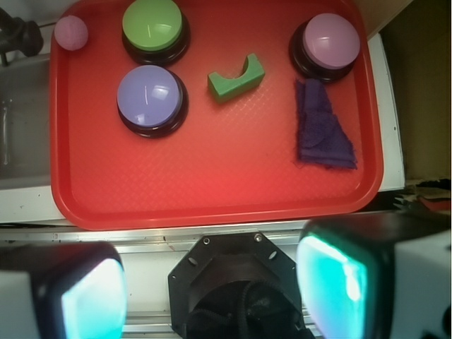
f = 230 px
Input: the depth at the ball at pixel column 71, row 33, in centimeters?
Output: 27.2 cm
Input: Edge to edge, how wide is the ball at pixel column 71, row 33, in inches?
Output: 1.6 in
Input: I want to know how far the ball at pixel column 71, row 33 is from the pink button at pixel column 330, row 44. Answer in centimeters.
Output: 32.8 cm
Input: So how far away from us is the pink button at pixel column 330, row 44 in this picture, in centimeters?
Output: 28.8 cm
